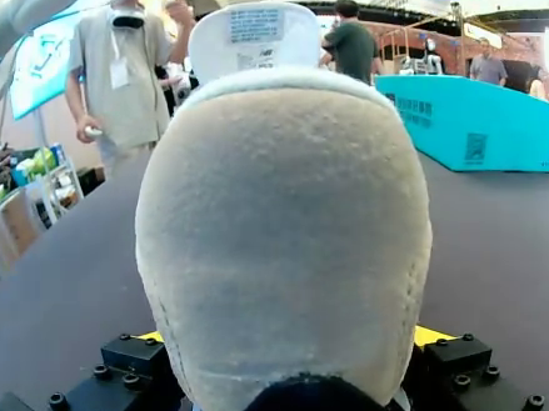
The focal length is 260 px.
What's the depth of the point at (384,126) in this frame?
=> Approximately 51 millimeters.
Assess if the point at (209,257) is at a larger distance from the camera than the point at (500,196). Reply YES or NO.
=> NO.
need distance the point at (115,46) to the point at (209,257)
=> Approximately 1170 millimeters.
